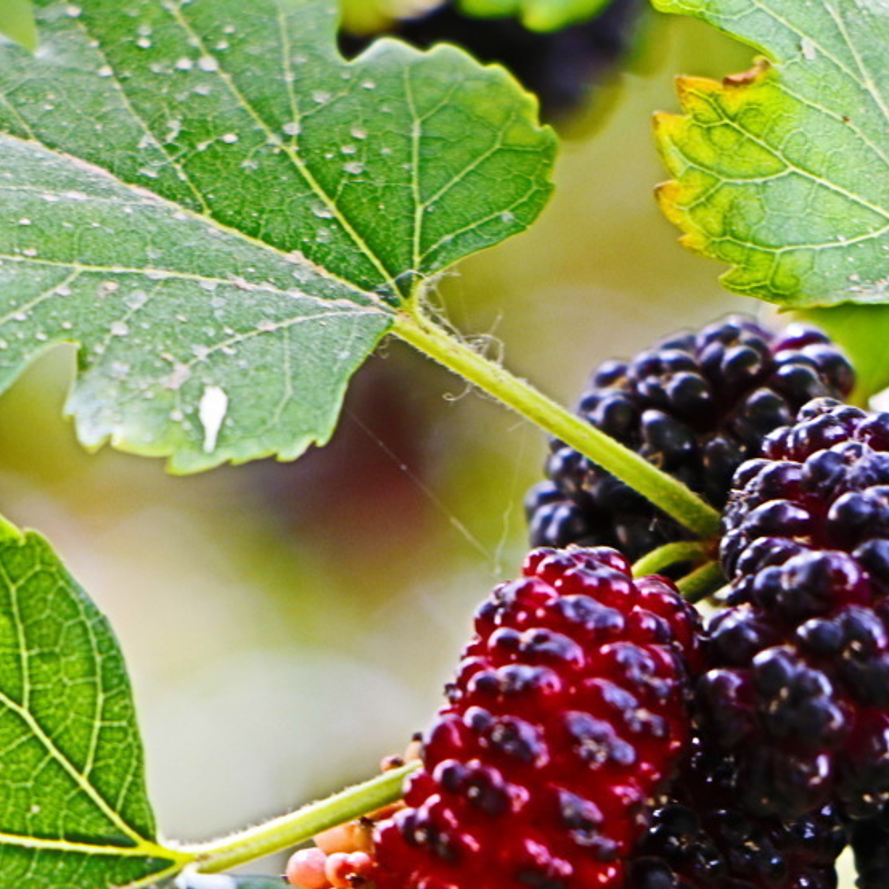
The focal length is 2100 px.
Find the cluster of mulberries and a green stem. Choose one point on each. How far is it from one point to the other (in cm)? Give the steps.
Cluster of mulberries: pixel (684, 719), depth ~ 12.7 cm
Green stem: pixel (557, 423), depth ~ 14.1 cm
Difference across the image ~ 2.1 cm
Depth difference = 14.1 - 12.7 = 1.4 cm
Total distance = sqrt(difference across the image**2 + depth difference**2) = sqrt(2.1**2 + 1.4**2) = 2.5 cm
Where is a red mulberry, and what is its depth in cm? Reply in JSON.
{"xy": [547, 746], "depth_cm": 12.3}
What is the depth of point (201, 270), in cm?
13.8
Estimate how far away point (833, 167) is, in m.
0.144
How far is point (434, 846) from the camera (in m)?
0.122
